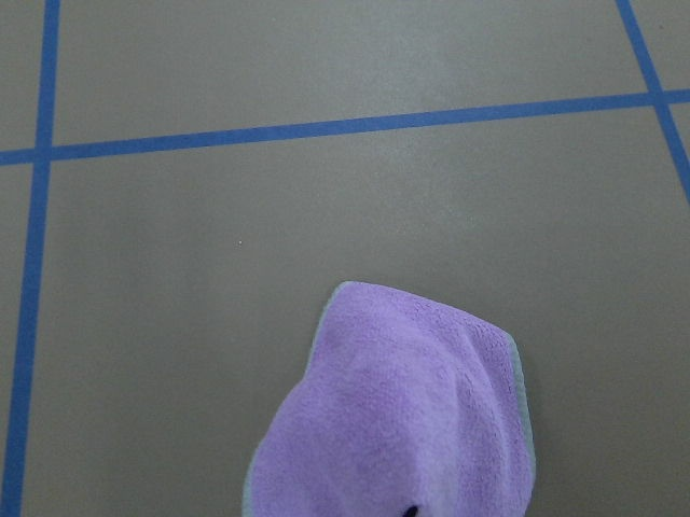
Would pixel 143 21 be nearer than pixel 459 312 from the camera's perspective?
No

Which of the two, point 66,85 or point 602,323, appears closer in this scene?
point 602,323

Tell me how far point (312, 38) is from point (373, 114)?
7.1 cm

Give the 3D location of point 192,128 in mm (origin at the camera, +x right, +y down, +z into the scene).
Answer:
(-96, -80, 311)

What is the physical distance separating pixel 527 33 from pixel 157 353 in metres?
0.312

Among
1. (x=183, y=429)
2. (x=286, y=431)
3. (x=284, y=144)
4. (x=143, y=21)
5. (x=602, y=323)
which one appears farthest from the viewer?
(x=143, y=21)

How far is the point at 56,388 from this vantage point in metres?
0.262

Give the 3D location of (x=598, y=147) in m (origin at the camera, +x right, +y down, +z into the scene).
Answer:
(0.159, -0.069, 0.313)

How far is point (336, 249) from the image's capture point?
0.948 ft

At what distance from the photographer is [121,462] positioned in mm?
251

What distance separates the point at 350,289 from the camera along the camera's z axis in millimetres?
268

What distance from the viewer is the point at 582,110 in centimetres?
32.1

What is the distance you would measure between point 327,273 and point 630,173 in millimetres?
197

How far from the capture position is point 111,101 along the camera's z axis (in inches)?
12.42

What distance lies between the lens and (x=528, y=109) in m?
0.321

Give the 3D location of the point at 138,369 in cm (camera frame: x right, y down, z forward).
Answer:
(-11.1, 6.0, 26.6)

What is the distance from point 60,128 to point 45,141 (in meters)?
0.012

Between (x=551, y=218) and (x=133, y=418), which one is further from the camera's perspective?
(x=551, y=218)

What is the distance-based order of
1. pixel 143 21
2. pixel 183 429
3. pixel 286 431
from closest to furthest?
pixel 286 431, pixel 183 429, pixel 143 21

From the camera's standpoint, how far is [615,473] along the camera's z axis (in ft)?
0.836

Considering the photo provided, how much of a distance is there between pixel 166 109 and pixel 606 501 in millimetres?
333

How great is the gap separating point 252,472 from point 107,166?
0.197 meters

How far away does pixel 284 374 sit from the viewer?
0.267 m
